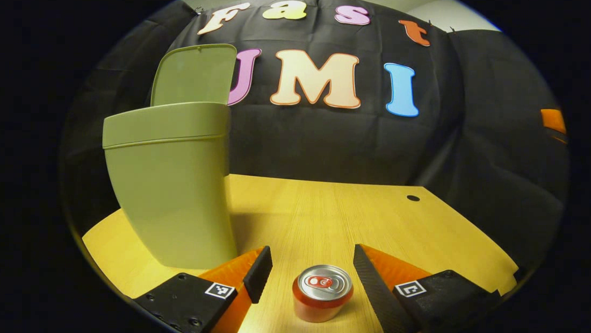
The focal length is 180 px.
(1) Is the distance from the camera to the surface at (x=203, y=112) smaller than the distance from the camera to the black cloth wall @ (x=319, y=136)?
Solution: yep
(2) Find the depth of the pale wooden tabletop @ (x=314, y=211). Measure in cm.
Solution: 45.9 centimeters
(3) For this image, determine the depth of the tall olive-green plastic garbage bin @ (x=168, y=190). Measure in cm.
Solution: 17.9 centimeters
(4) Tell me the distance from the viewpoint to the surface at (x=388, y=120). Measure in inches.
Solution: 23.0 inches
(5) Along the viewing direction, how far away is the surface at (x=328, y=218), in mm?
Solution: 424 millimeters
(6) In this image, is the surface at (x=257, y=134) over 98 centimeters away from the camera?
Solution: nope
